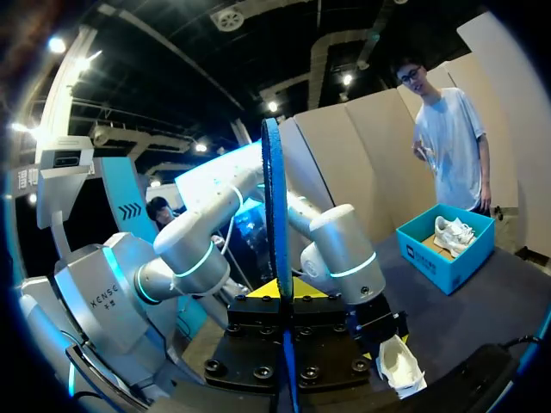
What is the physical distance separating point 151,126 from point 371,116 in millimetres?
4049

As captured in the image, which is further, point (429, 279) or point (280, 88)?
point (280, 88)

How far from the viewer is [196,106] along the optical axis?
3.053 meters

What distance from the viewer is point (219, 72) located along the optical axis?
2511 millimetres

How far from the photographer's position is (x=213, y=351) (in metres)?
1.489

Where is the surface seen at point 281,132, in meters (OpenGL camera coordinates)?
(-0.073, 0.855, -1.837)

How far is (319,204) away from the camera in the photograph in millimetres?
1926

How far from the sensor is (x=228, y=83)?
2.883m

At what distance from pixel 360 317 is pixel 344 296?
58 millimetres

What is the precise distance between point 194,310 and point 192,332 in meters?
0.359

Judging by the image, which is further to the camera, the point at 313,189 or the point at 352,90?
the point at 352,90

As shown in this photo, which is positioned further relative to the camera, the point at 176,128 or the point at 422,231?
the point at 176,128

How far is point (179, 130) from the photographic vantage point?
3.395 metres

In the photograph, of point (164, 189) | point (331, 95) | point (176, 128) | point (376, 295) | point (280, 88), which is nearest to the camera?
point (376, 295)

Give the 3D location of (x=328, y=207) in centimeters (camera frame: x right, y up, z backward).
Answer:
(43.0, 4.1, -188.7)

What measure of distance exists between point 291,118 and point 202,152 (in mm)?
3229

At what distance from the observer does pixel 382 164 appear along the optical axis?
1.891 metres

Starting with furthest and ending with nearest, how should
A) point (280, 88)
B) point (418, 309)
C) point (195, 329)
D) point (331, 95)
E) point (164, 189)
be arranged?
point (331, 95), point (280, 88), point (164, 189), point (195, 329), point (418, 309)

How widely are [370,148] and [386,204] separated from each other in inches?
27.68

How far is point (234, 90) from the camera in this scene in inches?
125.22

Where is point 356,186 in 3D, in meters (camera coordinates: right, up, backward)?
(0.759, 0.280, -1.879)

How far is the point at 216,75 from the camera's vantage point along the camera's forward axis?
2541 millimetres

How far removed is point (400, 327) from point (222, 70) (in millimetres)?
3980
